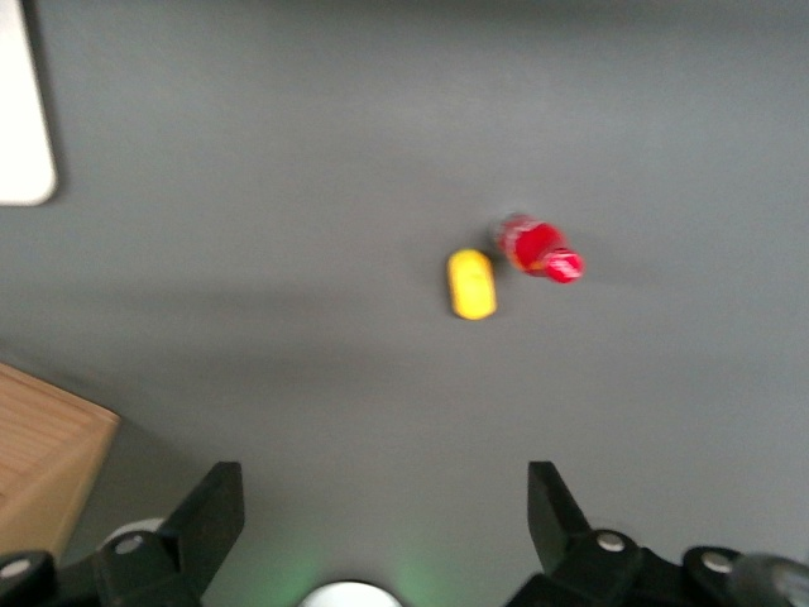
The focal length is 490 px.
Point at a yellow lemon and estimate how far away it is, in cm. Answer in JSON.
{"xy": [470, 285], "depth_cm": 53.0}
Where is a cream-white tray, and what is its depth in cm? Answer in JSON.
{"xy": [19, 114], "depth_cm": 51.2}
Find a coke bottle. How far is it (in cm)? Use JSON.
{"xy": [537, 247], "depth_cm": 42.6}
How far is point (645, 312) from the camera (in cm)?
59.5
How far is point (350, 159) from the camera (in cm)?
53.4
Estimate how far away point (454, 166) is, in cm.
53.9
